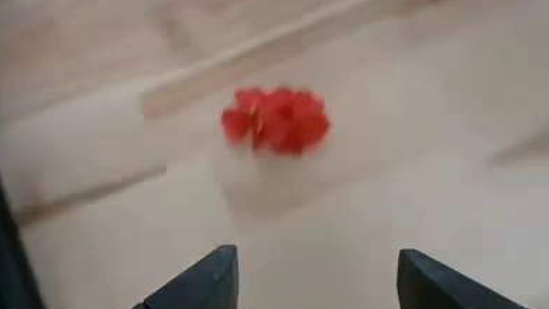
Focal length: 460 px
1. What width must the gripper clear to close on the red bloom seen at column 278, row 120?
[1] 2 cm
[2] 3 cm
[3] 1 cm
2
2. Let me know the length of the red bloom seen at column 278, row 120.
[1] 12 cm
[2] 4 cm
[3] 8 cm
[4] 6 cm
4
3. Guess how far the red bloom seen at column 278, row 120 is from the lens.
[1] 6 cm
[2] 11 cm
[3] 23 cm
3
